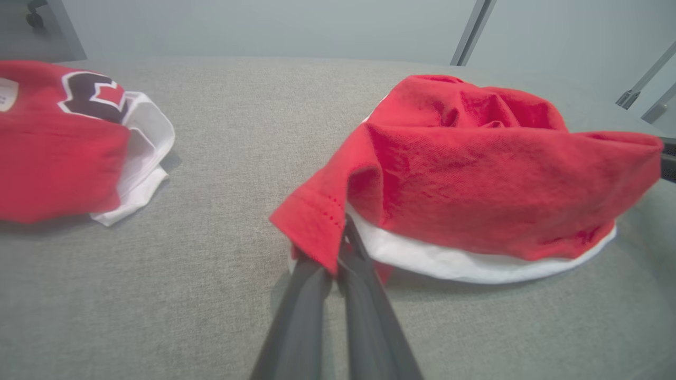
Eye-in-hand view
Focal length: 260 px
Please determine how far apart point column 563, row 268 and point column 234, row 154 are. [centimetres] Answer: approximately 25.6 cm
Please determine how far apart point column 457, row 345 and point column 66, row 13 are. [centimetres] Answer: approximately 75.0 cm
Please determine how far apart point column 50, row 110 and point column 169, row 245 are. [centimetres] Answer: approximately 10.1 cm
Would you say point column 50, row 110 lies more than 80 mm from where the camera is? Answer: yep
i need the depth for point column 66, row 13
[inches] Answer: approximately 17.4 in
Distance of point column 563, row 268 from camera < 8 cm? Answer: nope
